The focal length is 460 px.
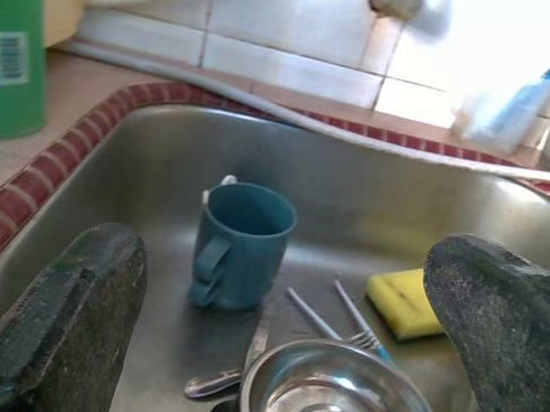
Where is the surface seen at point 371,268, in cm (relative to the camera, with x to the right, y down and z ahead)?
(10.2, 6.6, 48.4)

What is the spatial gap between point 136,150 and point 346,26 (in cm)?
25.1

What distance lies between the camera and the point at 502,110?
0.439m

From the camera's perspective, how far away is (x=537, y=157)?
0.455 meters

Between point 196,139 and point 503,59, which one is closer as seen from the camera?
point 196,139

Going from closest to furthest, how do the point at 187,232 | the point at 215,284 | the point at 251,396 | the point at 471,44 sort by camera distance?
1. the point at 251,396
2. the point at 215,284
3. the point at 187,232
4. the point at 471,44

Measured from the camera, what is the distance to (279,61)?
474mm

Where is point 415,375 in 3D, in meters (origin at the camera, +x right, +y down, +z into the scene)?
(0.124, 0.151, 0.403)

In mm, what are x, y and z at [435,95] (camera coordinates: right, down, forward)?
(172, -119, 496)

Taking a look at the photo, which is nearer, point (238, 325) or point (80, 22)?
point (238, 325)

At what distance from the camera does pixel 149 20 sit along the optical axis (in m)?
0.451

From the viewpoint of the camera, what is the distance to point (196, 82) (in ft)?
1.330

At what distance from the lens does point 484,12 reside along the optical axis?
45.7 centimetres

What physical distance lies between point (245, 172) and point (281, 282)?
0.382ft

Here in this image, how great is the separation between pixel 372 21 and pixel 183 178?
0.247 meters

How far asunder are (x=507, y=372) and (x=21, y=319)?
7.7 cm

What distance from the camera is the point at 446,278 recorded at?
97mm

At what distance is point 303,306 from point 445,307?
1.130ft

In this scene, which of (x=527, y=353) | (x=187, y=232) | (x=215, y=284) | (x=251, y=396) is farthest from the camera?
(x=187, y=232)

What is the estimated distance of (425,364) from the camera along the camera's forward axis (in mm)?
416

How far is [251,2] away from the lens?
1.467ft

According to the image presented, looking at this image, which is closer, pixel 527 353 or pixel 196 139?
pixel 527 353

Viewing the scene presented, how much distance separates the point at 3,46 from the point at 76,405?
21.7cm
